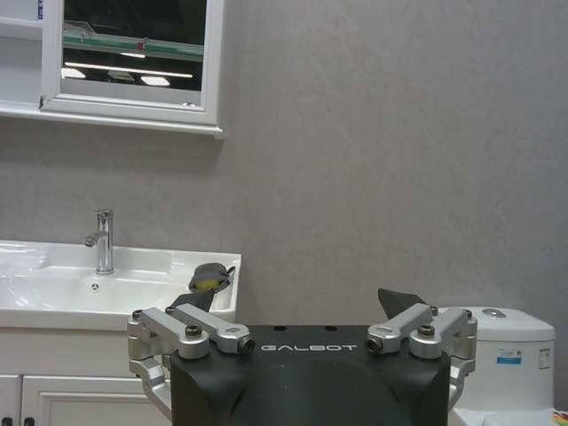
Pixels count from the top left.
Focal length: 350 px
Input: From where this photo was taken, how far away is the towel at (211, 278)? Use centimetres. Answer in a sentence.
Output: Along the camera's viewing axis, the towel at (211, 278) is 91.5 cm out.
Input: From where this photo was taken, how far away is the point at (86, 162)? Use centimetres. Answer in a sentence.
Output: Along the camera's viewing axis, the point at (86, 162) is 107.2 cm out.
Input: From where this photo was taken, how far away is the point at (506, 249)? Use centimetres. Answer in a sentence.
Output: Along the camera's viewing axis, the point at (506, 249) is 122.2 cm out.
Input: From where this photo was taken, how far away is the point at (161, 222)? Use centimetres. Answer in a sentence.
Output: Along the camera's viewing axis, the point at (161, 222) is 110.8 cm out.
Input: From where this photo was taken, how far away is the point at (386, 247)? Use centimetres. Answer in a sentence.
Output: Along the camera's viewing axis, the point at (386, 247) is 118.5 cm out.
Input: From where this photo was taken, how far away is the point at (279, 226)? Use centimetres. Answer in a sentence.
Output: Along the camera's viewing axis, the point at (279, 226) is 114.8 cm out.
